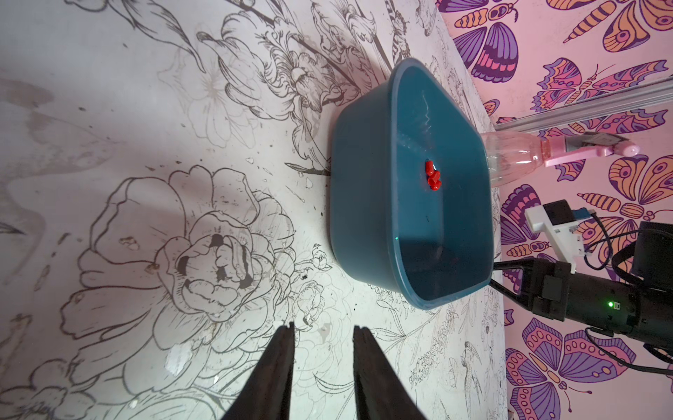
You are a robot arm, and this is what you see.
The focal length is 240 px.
How much farther into the scene does pixel column 195, row 19 lie than pixel column 117, row 34?
24 millimeters

I need to know: is pixel column 554, row 56 nearer the camera than pixel column 456, row 260 is? Answer yes or no.
no

Please determine whether pixel column 532, row 353 is closer to the camera than pixel column 201, row 252. Answer yes or no.
no

